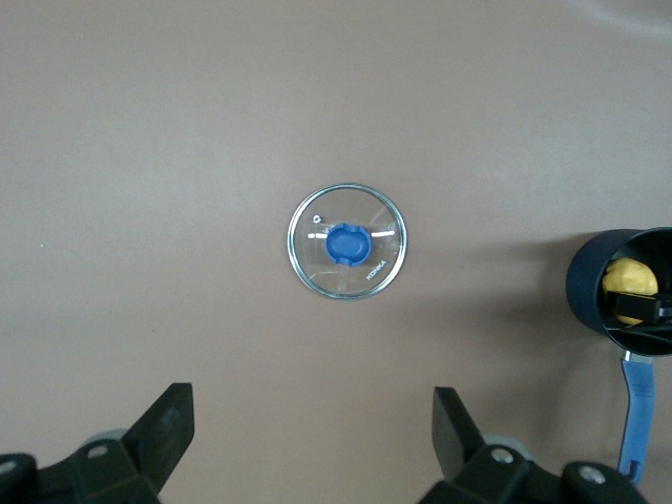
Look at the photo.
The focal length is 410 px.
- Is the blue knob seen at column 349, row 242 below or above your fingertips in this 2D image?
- above
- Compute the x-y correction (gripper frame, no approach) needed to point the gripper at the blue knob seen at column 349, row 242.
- right by 2.3 centimetres and up by 4.8 centimetres
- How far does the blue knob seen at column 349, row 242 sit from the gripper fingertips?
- 38.5 centimetres
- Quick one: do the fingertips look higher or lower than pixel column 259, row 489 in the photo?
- higher
